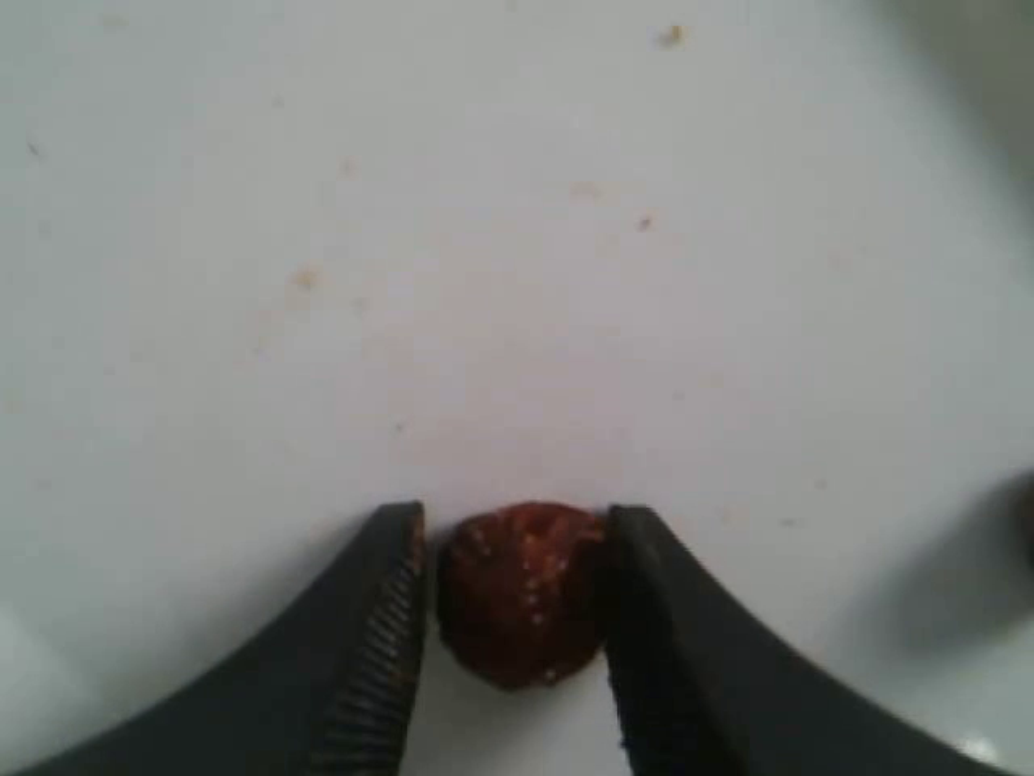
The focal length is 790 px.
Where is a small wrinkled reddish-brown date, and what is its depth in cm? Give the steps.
Pixel: (521, 594)
Endpoints: (521, 503), (521, 689)
Apparent size = 689 - 503 = 186 px
Physical size ≈ 2.5 cm
Distance from the camera = focal length × physical size / apparent size = 790 × 2.5 / 186 = 10.6 cm
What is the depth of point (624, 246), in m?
0.113
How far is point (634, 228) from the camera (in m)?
0.113
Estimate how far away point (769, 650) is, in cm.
7.9
